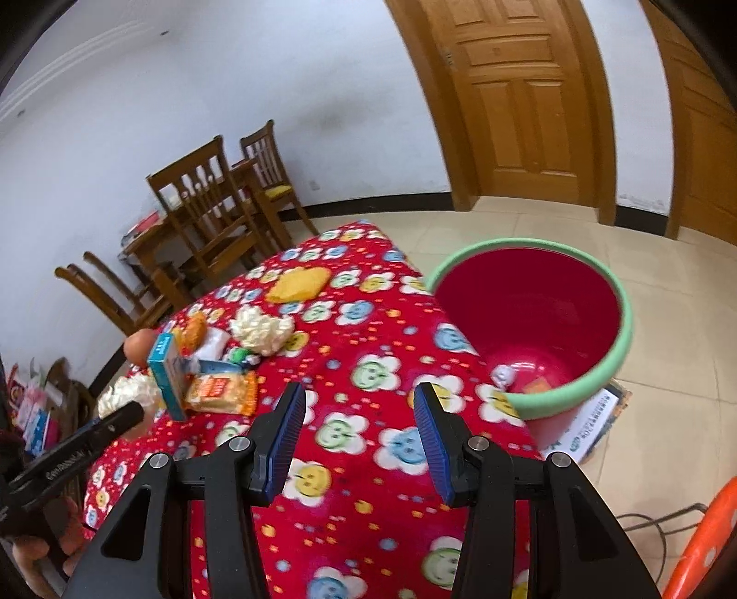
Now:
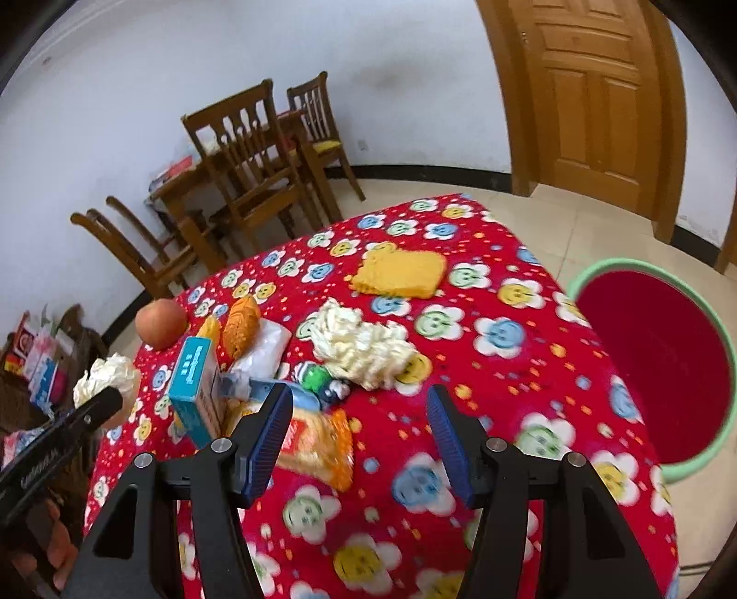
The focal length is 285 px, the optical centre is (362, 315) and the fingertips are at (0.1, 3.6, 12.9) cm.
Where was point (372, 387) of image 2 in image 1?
[268, 354]
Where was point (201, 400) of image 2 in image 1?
[167, 364]
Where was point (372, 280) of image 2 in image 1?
[280, 293]
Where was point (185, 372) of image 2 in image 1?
[158, 349]
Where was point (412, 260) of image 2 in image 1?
[306, 274]
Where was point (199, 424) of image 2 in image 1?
[167, 383]
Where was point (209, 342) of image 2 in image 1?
[173, 335]
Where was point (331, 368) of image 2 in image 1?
[243, 344]
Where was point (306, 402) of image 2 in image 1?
[232, 369]
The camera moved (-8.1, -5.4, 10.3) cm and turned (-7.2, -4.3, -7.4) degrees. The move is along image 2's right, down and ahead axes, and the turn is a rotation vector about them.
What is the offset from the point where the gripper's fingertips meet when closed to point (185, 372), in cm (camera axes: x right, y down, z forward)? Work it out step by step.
Same point in image 1: (158, 349)
Lens distortion: too large to triangulate
Depth ≈ 14.1 cm
Right of the camera ≈ -10.3 cm
Down from the camera ≈ 3.3 cm
Offset = (right, down, depth) − fingertips = (-10.3, 3.3, 14.1) − (0.1, 3.6, 12.9) = (-10.4, -0.3, 1.2) cm
Would the fingertips close on that exact spot? no
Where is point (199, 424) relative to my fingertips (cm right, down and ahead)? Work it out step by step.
Same point in image 1: (167, 383)
Lens distortion: too large to triangulate
Depth ≈ 14.2 cm
Right of the camera ≈ -9.8 cm
Down from the camera ≈ 6.6 cm
Offset = (right, down, depth) − fingertips = (-9.8, 6.6, 14.2) − (0.1, 3.6, 12.9) = (-9.9, 3.0, 1.3) cm
Would the fingertips close on that exact spot? no
